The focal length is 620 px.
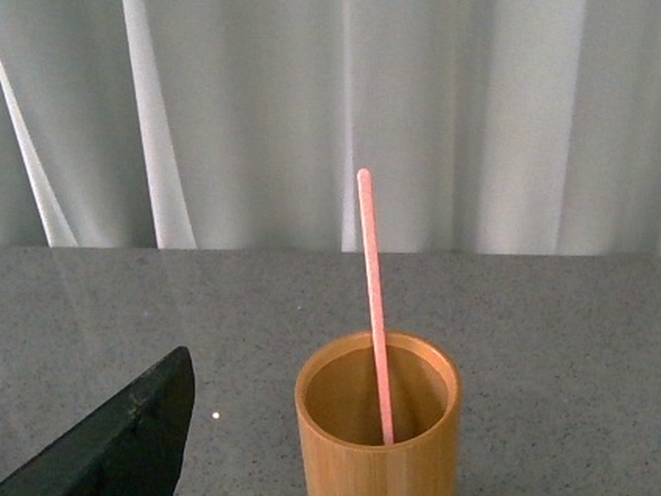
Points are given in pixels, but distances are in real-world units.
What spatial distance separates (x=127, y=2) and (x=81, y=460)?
522 millimetres

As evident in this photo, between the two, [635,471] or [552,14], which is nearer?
[635,471]

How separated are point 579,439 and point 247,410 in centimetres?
24.6

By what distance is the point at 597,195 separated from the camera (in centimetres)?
59.7

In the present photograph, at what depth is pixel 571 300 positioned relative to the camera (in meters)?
0.568

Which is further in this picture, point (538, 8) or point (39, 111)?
point (39, 111)

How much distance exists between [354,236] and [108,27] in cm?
31.3

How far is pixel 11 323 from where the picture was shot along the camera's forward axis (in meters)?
0.599

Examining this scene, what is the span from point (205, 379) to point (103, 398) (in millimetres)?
78

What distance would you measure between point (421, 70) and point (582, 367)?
29.1cm

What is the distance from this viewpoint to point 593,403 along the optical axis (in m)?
0.460

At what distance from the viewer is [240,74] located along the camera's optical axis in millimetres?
588

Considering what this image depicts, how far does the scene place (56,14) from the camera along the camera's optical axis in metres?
0.569

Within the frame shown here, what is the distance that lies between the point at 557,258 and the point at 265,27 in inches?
14.58

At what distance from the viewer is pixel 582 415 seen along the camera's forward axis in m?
0.451

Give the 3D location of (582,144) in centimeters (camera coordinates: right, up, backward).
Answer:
(23.7, 9.8, -56.2)

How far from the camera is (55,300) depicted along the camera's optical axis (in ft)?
2.049

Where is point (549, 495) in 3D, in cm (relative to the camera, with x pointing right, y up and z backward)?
(14.3, -16.1, -39.6)

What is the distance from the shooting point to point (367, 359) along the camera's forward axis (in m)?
0.343

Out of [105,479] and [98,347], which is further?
[98,347]

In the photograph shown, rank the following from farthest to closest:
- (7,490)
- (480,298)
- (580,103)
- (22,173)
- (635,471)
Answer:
1. (22,173)
2. (480,298)
3. (580,103)
4. (635,471)
5. (7,490)

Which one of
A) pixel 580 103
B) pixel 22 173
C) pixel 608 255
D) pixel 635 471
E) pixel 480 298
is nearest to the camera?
pixel 635 471

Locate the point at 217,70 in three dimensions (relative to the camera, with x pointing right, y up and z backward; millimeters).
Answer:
(-103, 164, -578)
